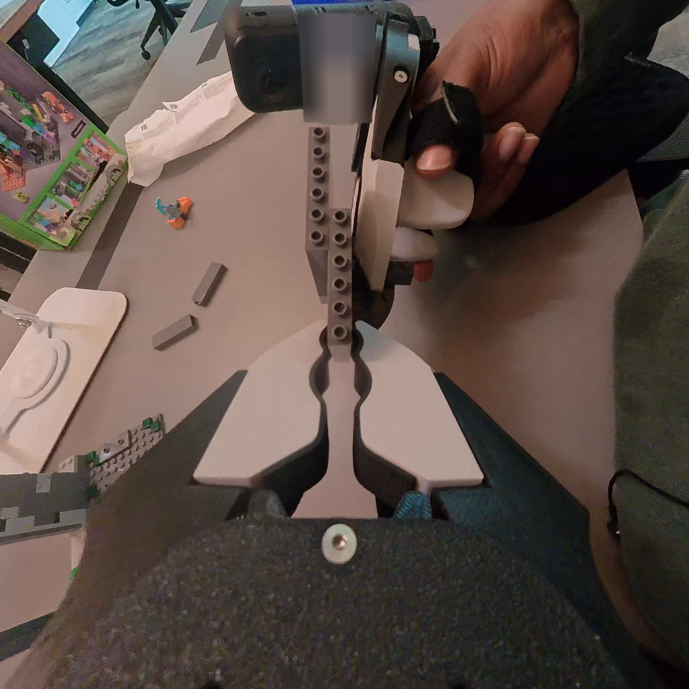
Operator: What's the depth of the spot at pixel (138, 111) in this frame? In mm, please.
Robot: 572 millimeters
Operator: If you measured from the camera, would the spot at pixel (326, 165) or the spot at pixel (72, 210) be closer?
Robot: The spot at pixel (326, 165)
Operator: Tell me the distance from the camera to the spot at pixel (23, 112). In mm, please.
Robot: 376 millimeters
